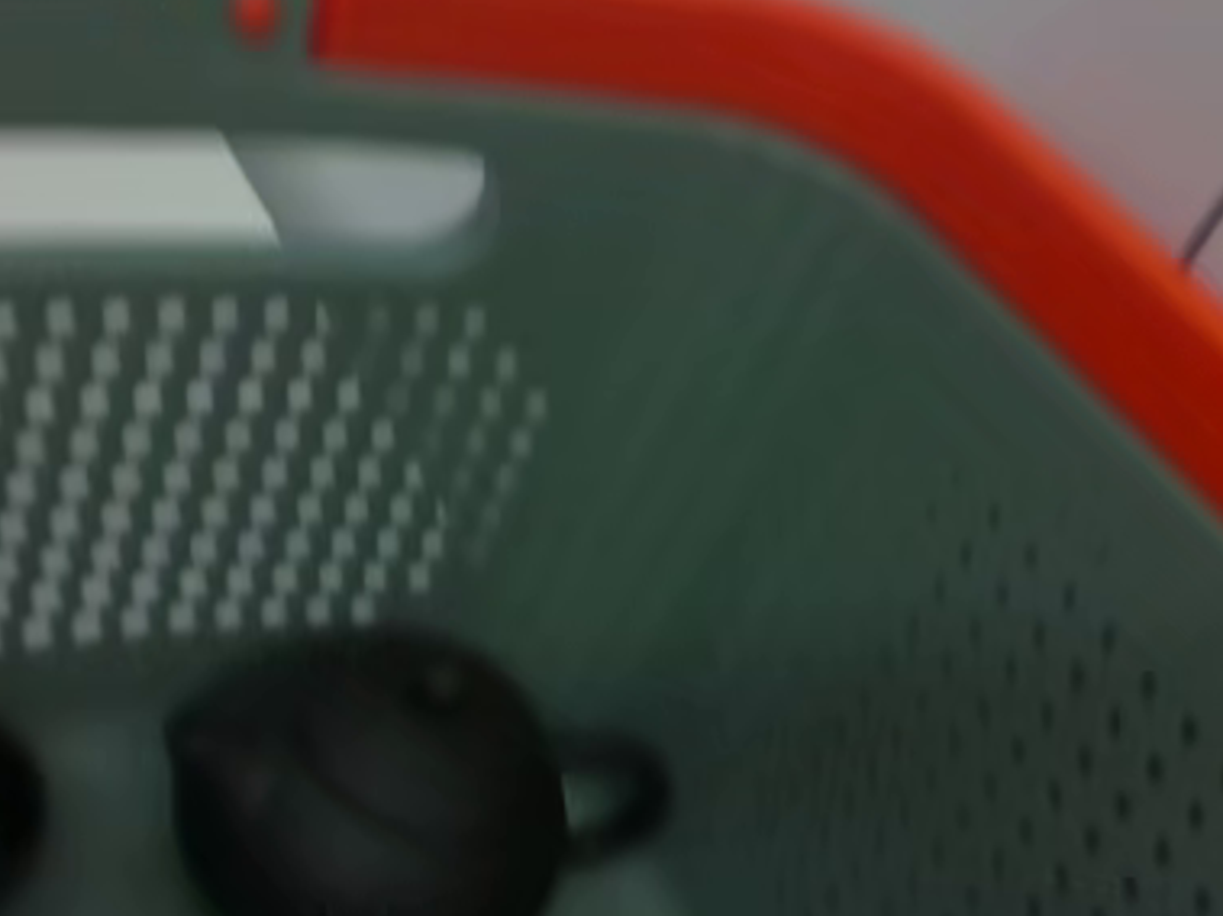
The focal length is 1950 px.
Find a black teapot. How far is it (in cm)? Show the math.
Pixel: (388, 804)
Edge pixels: (184, 855), (560, 777)
Size in pixels = √((560 − 184)² + (855 − 777)²) = 384 px
Physical size ≈ 7.4 cm
Distance = focal length × physical size ÷ size in pixels = 1950 × 7.4 ÷ 384 = 37.6 cm
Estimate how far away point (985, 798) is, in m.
0.354
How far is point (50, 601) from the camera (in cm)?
38.3
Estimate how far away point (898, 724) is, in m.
0.371
